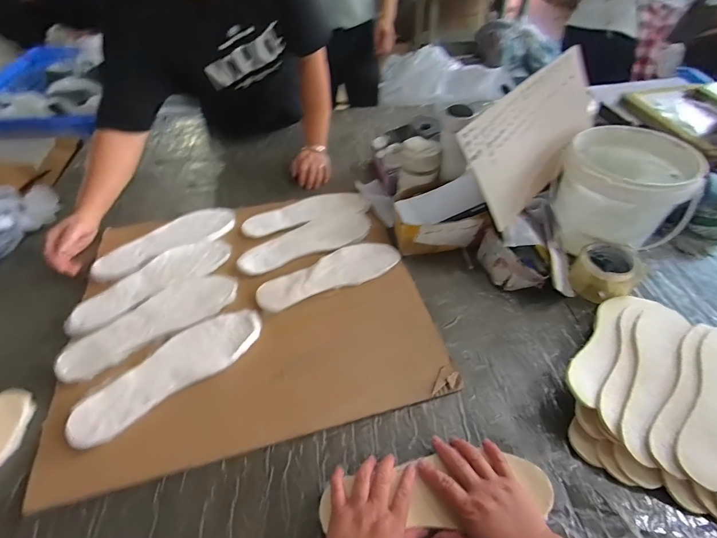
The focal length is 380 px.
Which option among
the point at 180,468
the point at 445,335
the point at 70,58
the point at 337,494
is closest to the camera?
the point at 337,494

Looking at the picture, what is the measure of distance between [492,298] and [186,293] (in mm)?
561

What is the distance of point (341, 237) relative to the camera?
0.77 metres

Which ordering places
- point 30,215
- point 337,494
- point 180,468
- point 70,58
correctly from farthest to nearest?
point 70,58 > point 30,215 > point 180,468 > point 337,494

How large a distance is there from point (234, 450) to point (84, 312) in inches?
14.32

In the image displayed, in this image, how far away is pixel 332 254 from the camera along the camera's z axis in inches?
28.72

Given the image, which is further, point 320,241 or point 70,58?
point 70,58

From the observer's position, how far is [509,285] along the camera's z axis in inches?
27.67

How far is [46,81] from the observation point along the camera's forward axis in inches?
54.95

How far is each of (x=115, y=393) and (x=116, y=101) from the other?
0.63 metres

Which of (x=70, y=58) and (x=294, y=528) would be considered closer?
(x=294, y=528)

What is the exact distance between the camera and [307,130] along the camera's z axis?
1.01 meters

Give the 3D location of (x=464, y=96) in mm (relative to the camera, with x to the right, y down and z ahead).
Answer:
(362, -588, 1279)

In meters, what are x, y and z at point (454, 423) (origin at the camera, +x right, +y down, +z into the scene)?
(0.139, 0.224, 0.544)

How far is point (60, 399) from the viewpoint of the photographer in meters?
0.56

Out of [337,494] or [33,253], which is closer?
[337,494]

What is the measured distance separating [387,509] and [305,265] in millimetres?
435

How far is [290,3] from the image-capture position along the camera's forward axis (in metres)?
0.84

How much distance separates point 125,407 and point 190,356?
0.345 ft

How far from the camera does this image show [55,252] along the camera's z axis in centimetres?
70.1

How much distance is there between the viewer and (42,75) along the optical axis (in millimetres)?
1416

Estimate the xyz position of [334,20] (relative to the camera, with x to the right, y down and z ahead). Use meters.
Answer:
(-0.087, -0.883, 1.337)

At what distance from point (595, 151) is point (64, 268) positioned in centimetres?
111.8
